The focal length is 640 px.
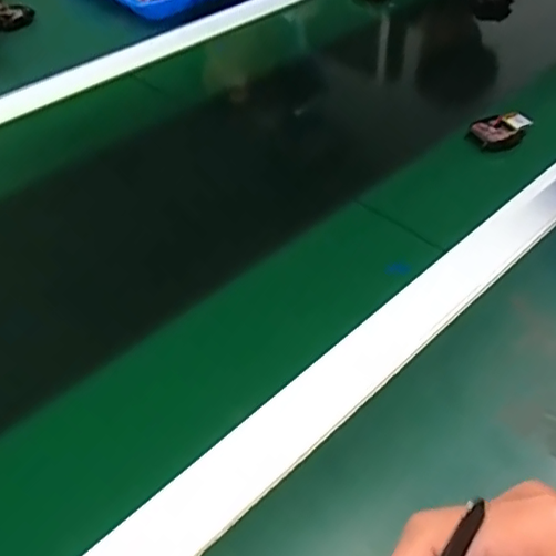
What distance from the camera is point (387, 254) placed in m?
0.466

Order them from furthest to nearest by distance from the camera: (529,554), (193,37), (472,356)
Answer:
(193,37)
(472,356)
(529,554)

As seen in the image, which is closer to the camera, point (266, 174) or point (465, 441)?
point (465, 441)

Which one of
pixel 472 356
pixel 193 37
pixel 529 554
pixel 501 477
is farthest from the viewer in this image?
pixel 193 37

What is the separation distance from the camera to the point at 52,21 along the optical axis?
79.2 cm

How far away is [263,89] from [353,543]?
111.4cm

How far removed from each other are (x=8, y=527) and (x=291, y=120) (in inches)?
43.95

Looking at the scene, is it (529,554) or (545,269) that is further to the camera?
(545,269)

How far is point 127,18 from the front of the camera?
778mm

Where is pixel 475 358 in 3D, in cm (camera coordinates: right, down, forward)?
(12.2, 5.0, 39.0)

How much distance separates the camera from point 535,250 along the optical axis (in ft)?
1.504

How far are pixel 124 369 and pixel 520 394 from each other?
0.253 meters

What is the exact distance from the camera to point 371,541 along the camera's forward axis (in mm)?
316

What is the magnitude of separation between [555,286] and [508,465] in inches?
6.04

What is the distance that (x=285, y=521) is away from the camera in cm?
32.3

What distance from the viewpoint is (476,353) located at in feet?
1.288

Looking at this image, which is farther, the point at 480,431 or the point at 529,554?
the point at 480,431

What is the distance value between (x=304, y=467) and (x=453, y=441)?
0.281ft

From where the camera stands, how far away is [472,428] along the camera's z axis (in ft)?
1.174

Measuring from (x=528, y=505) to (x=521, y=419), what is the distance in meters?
0.147

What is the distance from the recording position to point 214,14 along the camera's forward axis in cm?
79.5

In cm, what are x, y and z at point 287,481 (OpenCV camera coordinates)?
(0.5, 10.9, 33.9)

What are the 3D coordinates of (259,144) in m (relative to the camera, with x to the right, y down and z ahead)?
(-0.036, -0.274, 1.346)
